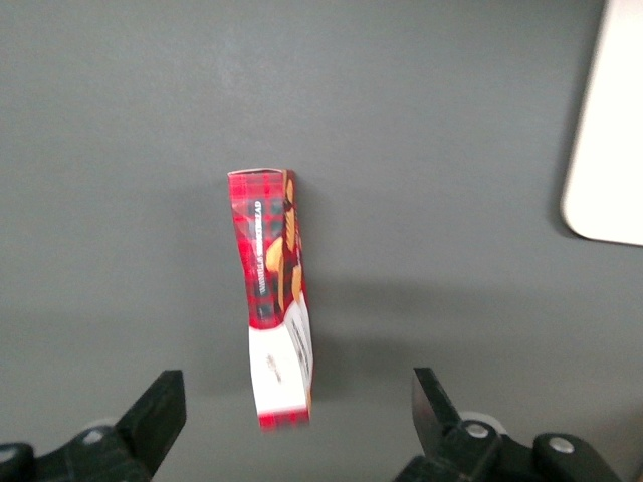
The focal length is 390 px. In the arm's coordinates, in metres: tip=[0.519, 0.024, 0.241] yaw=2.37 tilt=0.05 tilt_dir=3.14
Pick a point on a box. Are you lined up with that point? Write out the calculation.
Box: pixel (273, 302)
Where the gripper would land: (303, 268)
Offset right in the picture ≈ -0.023 m
Offset up in the picture ≈ -0.012 m
Picture right, in the arm's axes = (cos(yaw), sin(yaw)) = (cos(2.37), sin(2.37)) = (-0.717, 0.697)
Picture up, in the arm's axes = (-sin(yaw), cos(yaw)) = (-0.697, -0.717)
Move = offset right × picture right + offset up × picture up = -0.023 × (-0.717, 0.697) + (-0.012) × (-0.697, -0.717) = (0.025, -0.007) m
Goal = tip + move = (0.519, 0.024) + (0.025, -0.007) = (0.544, 0.017) m
Length of the move = √(0.025² + (-0.007)²) = 0.026 m
Lined up (within 0.02 m)? 0.026 ≥ 0.02, so no
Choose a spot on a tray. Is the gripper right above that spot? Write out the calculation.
Tray: pixel (613, 151)
Where the gripper would land: (303, 268)
Offset right in the picture ≈ 0.313 m
Offset up in the picture ≈ 0.113 m
Picture right, in the arm's axes = (cos(yaw), sin(yaw)) = (cos(2.37), sin(2.37)) = (-0.717, 0.697)
Picture up, in the arm's axes = (-sin(yaw), cos(yaw)) = (-0.697, -0.717)
Move = offset right × picture right + offset up × picture up = 0.313 × (-0.717, 0.697) + 0.113 × (-0.697, -0.717) = (-0.303, 0.137) m
Goal = tip + move = (0.519, 0.024) + (-0.303, 0.137) = (0.216, 0.161) m
Length of the move = √((-0.303)² + 0.137²) = 0.333 m
Lined up (within 0.02 m)? 0.333 ≥ 0.02, so no
